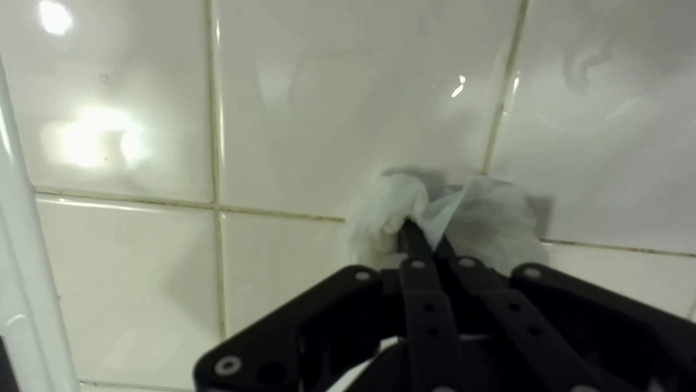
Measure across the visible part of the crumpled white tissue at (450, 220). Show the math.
Actual size ≈ 8.1 cm
Opposite edges: (347, 216), (536, 225)
Size in pixels = √((536 - 347)² + (225 - 216)²) = 189 px
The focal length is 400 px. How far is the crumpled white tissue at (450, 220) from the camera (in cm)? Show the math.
Depth = focal length · actual size / size in pixels = 400 · 8.1 / 189 = 17.1 cm
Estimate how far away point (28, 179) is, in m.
0.174
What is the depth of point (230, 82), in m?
0.154
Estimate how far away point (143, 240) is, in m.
0.183
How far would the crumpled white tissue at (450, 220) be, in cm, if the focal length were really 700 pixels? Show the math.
Depth = focal length · actual size / size in pixels = 700 · 8.1 / 189 = 30.0 cm
